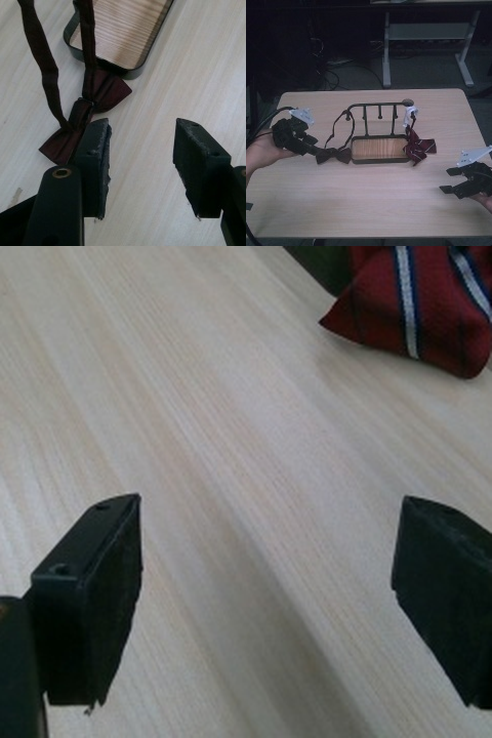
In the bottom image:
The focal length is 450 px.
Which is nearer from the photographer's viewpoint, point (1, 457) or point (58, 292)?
point (1, 457)

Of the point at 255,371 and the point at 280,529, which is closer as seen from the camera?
the point at 280,529

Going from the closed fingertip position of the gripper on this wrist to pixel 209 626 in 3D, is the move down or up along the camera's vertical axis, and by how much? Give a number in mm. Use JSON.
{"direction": "down", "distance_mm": 40}

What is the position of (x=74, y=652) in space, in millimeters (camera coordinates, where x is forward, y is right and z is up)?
(69, -27, -25)

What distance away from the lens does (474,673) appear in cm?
7.4

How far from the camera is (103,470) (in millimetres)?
176

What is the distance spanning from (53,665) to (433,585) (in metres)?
0.069

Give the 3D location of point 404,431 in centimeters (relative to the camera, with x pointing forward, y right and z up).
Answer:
(17.9, 6.3, 2.4)

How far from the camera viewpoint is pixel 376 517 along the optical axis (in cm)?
16.6

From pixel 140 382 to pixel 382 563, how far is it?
4.81 inches

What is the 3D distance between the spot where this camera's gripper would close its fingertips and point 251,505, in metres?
0.057

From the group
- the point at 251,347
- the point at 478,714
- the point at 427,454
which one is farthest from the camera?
the point at 251,347

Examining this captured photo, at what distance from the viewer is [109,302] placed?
207mm

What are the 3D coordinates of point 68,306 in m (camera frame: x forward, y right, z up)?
(0.207, -0.084, 0.088)

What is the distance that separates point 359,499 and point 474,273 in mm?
101

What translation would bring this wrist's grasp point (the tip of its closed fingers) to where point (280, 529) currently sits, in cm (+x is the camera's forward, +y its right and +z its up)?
(5.3, 0.9, -0.7)

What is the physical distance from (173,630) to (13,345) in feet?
0.490

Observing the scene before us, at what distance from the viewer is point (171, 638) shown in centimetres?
15.2

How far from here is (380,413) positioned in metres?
0.182

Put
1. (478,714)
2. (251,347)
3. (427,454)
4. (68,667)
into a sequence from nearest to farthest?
(68,667)
(478,714)
(427,454)
(251,347)

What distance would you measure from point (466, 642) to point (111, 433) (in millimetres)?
149

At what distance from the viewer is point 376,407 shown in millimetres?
183

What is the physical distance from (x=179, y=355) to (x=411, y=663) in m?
0.150

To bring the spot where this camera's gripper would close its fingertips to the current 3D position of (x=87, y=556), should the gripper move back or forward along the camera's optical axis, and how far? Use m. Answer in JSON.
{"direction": "back", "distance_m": 0.040}

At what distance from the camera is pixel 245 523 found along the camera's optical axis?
0.167 meters

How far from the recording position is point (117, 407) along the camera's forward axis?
0.186 meters

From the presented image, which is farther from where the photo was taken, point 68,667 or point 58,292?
point 58,292
